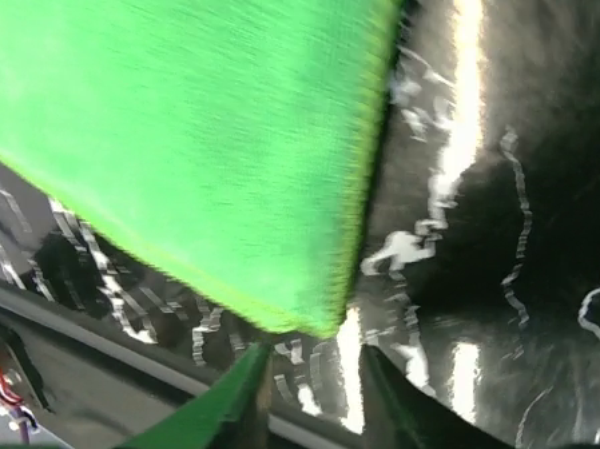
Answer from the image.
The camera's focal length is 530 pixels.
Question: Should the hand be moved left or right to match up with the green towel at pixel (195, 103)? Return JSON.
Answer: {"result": "left"}

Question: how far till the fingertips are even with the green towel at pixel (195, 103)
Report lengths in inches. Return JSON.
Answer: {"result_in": 2.1}

